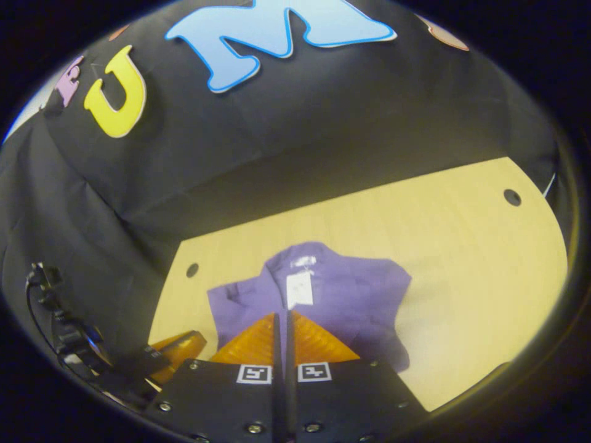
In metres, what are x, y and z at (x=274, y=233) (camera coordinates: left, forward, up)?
(0.053, 0.504, -0.035)

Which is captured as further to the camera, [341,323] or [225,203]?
[225,203]

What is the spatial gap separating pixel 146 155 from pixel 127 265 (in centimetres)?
64.7

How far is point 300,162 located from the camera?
41.9 centimetres

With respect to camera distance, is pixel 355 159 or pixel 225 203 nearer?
pixel 355 159

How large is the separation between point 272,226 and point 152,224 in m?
0.514

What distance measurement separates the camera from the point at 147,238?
28.40 inches

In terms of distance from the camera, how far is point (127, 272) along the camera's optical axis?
0.683 metres

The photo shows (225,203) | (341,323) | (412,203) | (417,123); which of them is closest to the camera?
(341,323)

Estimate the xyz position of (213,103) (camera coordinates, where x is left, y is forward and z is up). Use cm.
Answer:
(16.2, 31.4, 28.0)

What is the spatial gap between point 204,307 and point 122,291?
75.9cm

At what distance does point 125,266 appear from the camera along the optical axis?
0.663 m

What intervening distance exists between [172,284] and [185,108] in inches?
22.23

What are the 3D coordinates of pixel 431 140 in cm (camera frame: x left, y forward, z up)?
(-30.7, 33.1, 20.6)

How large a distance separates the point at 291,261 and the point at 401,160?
35.5 centimetres

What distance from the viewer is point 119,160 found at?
0.408 meters

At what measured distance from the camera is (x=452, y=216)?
313mm

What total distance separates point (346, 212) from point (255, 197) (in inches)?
9.41

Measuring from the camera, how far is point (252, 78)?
10.65 inches

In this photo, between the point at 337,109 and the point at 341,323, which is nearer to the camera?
the point at 341,323

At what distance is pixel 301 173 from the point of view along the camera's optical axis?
0.443 metres

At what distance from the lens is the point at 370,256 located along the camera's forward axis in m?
0.345

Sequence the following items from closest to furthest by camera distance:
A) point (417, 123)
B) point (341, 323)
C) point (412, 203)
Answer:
point (341, 323) → point (417, 123) → point (412, 203)
